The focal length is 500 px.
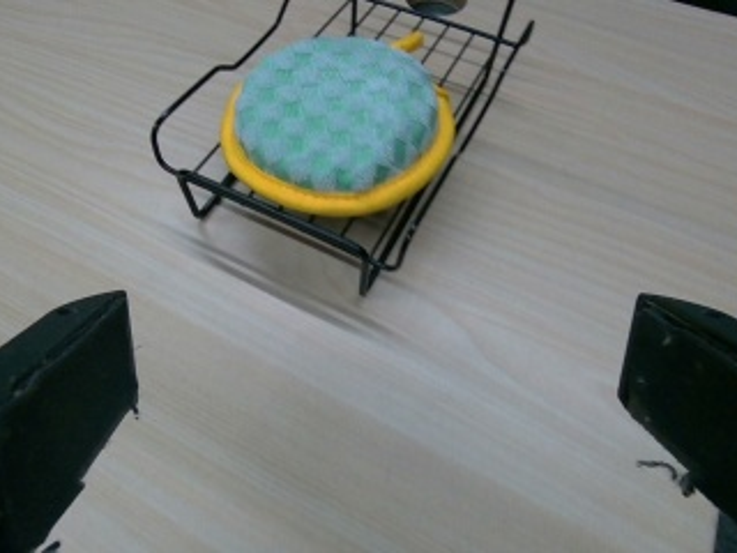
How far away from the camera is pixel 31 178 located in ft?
0.967

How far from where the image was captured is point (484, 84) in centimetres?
35.1

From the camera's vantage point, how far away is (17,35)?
14.33 inches

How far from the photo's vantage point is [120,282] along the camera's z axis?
0.862 feet

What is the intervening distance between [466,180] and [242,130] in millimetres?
142

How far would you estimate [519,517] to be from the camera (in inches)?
8.63

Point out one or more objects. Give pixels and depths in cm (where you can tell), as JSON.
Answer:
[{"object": "sponge", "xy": [339, 107], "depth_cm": 24.6}, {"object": "wire rack", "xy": [385, 236]}]

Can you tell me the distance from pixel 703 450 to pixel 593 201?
0.853 ft

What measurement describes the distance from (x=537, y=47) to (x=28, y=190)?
0.367 m

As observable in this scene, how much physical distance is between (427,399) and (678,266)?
0.165 metres

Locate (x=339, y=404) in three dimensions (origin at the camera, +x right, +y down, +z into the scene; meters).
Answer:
(-0.014, 0.061, 0.238)

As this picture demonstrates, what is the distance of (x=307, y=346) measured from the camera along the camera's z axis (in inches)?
9.89

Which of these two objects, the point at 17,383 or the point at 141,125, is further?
the point at 141,125

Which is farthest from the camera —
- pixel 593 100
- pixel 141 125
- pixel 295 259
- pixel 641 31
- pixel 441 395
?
pixel 641 31

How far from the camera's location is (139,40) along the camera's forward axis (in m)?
0.368

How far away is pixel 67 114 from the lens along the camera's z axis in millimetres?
324

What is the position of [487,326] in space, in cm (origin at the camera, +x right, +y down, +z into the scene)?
(6.1, 2.6, 26.4)

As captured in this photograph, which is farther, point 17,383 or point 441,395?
point 441,395
